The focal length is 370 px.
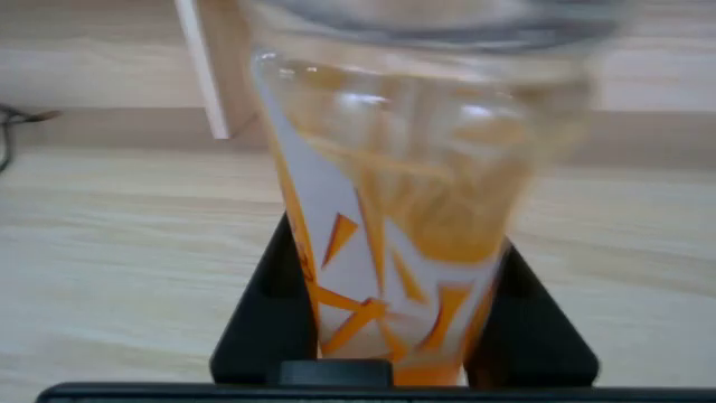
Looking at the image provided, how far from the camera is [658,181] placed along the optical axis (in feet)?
0.971

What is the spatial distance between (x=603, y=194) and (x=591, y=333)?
13.9 cm

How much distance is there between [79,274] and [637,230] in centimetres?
38.5

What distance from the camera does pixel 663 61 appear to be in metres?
0.362

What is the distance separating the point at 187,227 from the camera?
28.1 cm

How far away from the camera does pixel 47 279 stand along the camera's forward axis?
24.5cm

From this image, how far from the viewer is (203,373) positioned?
180mm

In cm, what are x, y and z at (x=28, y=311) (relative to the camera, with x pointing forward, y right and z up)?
(22.2, -20.3, -6.9)

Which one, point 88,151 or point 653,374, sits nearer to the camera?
point 653,374

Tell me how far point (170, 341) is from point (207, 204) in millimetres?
136

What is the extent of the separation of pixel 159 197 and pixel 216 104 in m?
0.144

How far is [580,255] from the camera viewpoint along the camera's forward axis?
23.6 cm

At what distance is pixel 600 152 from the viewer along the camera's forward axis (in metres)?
0.333

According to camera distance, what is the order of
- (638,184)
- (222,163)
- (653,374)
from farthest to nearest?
(222,163) → (638,184) → (653,374)

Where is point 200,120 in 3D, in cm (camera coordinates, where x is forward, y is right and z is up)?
(47.7, -20.7, 10.4)

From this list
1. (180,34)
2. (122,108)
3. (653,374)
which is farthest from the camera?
(122,108)

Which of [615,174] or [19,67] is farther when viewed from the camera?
[19,67]

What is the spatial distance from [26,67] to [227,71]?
0.369 metres

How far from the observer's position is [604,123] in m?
0.375

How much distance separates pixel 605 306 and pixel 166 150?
426mm

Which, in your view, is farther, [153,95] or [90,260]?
[153,95]

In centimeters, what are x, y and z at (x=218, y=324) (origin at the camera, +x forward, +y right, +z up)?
(20.2, -7.8, -6.9)

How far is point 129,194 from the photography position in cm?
33.4
